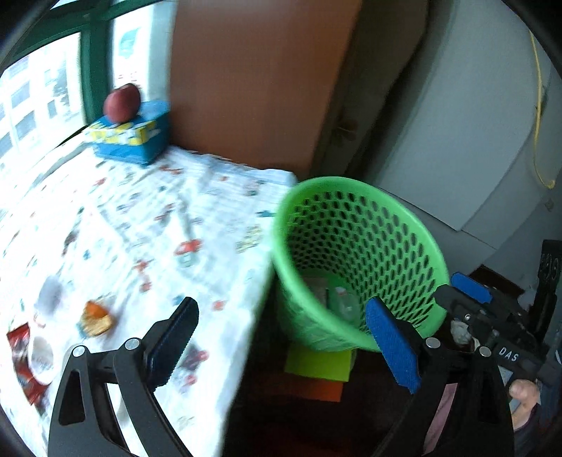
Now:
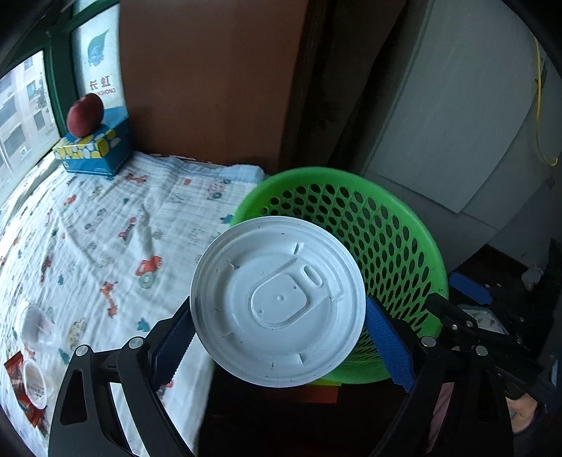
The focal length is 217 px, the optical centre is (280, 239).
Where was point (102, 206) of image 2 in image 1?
[136, 191]
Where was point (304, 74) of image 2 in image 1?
[338, 96]
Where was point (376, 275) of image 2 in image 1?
[385, 277]
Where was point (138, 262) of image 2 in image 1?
[176, 244]
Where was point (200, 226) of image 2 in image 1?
[238, 217]
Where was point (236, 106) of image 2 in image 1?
[277, 116]
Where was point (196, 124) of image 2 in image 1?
[237, 128]
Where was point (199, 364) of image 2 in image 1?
[237, 337]
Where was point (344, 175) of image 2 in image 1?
[364, 185]
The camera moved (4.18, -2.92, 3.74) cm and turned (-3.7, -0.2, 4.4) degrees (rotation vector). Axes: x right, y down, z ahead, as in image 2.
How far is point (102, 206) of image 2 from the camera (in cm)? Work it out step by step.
Match in image 1: (136, 191)
Lens distortion: too large to triangulate
Estimated depth ≈ 27.1 cm
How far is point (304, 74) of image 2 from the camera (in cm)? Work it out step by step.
Match in image 1: (338, 96)
Lens distortion: too large to triangulate
Estimated depth ≈ 21.7 cm
